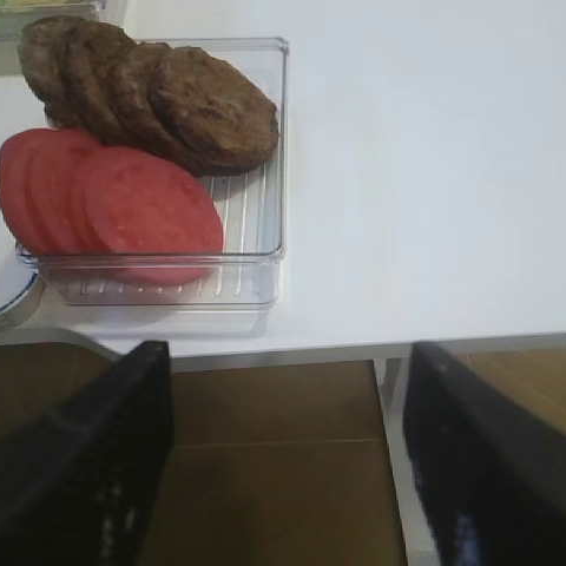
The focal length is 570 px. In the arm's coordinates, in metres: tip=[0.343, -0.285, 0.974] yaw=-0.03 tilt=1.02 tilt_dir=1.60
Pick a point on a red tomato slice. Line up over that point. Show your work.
Red tomato slice: at (17, 152)
Spot straight below the gripper: (318, 542)
Offset right in the picture ≈ -0.143 m
Offset up in the picture ≈ 0.166 m
Picture right, in the arm's axes = (cos(yaw), sin(yaw)) = (cos(-0.03), sin(-0.03)) = (1.000, -0.030)
Picture up, in the arm's axes = (-sin(yaw), cos(yaw)) = (0.030, 1.000)
Move = offset right * picture right + offset up * picture up = -0.143 * (1.000, -0.030) + 0.166 * (0.030, 1.000) = (-0.138, 0.170) m
Target = tip + move = (0.343, -0.285) + (-0.138, 0.170) = (0.205, -0.115) m
Distance to move = sqrt((-0.138)^2 + 0.170^2) = 0.219 m
Already lined up (within 0.02 m)? 0.219 >= 0.02, so no
